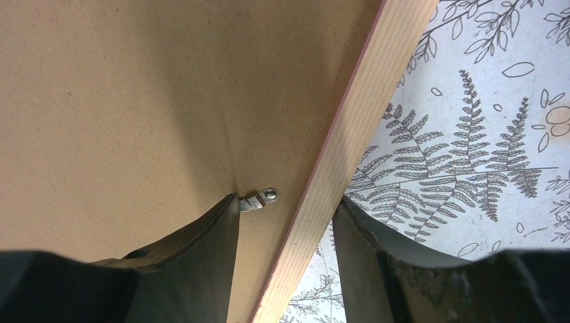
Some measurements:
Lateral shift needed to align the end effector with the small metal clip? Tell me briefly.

1cm left, approximately.

